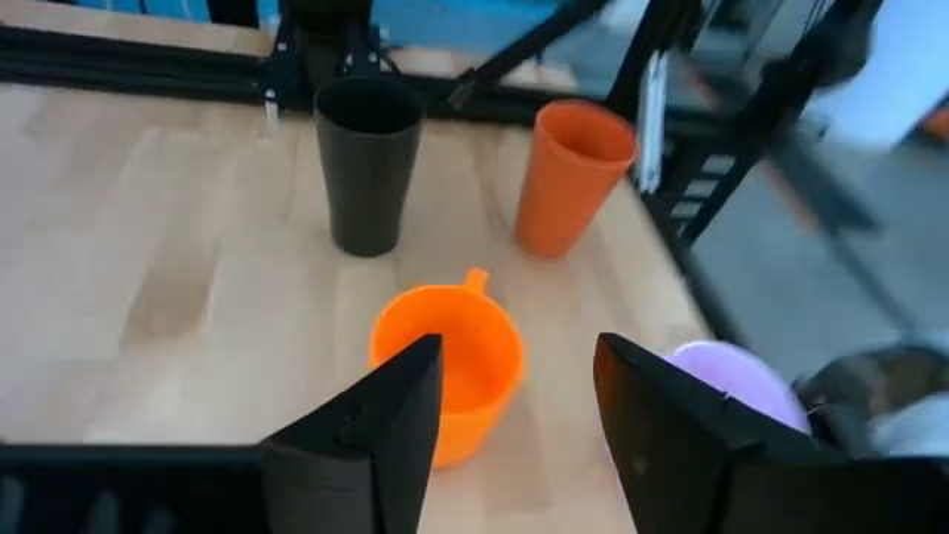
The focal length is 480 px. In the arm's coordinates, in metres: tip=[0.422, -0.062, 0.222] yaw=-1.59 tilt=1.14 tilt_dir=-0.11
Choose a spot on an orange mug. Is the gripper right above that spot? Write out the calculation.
Orange mug: pixel (450, 310)
Where the gripper would land: below the picture
Error right in the picture ≈ 0.000 m
Error up in the picture ≈ 0.140 m
Picture right, in the arm's axes = (cos(yaw), sin(yaw)) = (cos(-1.59), sin(-1.59)) = (-0.019, -1.000)
Picture up, in the arm's axes = (-sin(yaw), cos(yaw)) = (1.000, -0.019)
Move = error right × picture right + error up × picture up = 0.000 × (-0.019, -1.000) + 0.140 × (1.000, -0.019) = (0.140, -0.003) m
Goal = tip + move = (0.422, -0.062) + (0.140, -0.003) = (0.562, -0.065) m
Distance to move = √(0.140² + (-0.003)²) = 0.140 m
Lined up (within 0.02 m)? 0.140 ≥ 0.02, so no
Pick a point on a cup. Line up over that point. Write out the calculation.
Cup: pixel (366, 109)
Where the gripper would land: below the picture
Error right in the picture ≈ -0.081 m
Error up in the picture ≈ 0.295 m
Picture right, in the arm's axes = (cos(yaw), sin(yaw)) = (cos(-1.59), sin(-1.59)) = (-0.019, -1.000)
Picture up, in the arm's axes = (-sin(yaw), cos(yaw)) = (1.000, -0.019)
Move = error right × picture right + error up × picture up = -0.081 × (-0.019, -1.000) + 0.295 × (1.000, -0.019) = (0.297, 0.075) m
Goal = tip + move = (0.422, -0.062) + (0.297, 0.075) = (0.719, 0.013) m
Distance to move = √(0.297² + 0.075²) = 0.306 m
Lined up before moving (within 0.02 m)? 0.306 ≥ 0.02, so no
